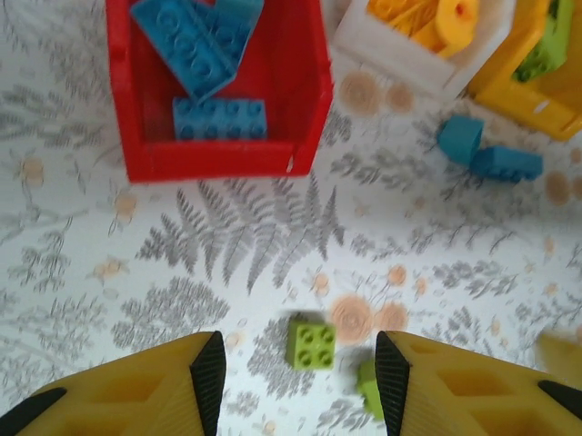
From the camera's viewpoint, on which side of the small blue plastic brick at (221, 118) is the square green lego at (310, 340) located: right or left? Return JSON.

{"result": "right"}

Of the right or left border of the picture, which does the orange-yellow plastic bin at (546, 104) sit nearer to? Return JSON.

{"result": "right"}

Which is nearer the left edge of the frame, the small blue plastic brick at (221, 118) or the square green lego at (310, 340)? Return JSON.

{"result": "the small blue plastic brick"}

